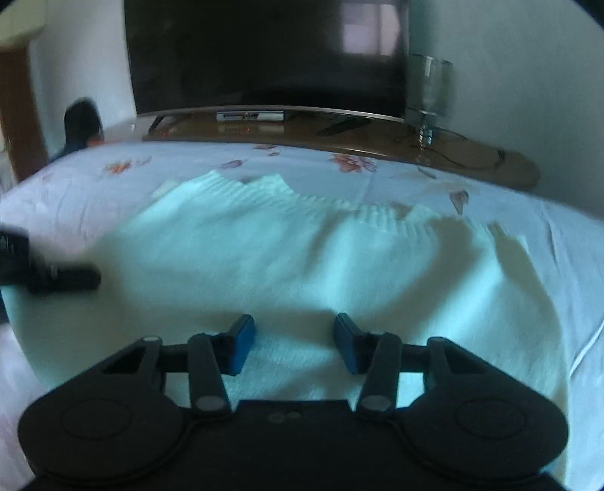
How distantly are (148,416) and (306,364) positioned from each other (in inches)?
4.05

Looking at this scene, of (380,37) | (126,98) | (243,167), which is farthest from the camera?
(126,98)

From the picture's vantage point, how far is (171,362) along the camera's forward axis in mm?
84

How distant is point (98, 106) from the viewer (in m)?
1.517

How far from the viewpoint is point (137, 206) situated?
1.013 ft

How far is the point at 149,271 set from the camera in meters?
0.194

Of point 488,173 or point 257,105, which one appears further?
point 257,105

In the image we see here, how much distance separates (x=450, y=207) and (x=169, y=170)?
1.283ft

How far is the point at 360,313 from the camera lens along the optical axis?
16.1 cm

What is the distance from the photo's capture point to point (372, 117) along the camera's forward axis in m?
0.745

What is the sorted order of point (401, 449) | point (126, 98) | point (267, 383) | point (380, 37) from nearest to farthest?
point (401, 449)
point (267, 383)
point (380, 37)
point (126, 98)

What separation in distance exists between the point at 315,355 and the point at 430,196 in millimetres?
249

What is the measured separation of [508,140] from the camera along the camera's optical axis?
75.9 centimetres

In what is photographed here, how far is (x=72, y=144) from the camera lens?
5.335 feet

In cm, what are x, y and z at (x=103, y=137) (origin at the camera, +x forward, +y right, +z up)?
(122.4, -111.3, 69.2)

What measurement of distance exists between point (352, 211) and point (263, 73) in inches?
30.69

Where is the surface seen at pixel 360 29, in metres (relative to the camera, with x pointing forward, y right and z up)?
(0.575, 0.176, 0.635)

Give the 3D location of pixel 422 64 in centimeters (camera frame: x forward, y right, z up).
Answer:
(66.6, 39.6, 60.9)

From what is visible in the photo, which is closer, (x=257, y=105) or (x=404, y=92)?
(x=404, y=92)

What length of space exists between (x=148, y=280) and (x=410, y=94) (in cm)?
92.9

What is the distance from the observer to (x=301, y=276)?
184mm

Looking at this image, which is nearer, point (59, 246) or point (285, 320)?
point (285, 320)

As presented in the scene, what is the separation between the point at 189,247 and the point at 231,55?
0.892m
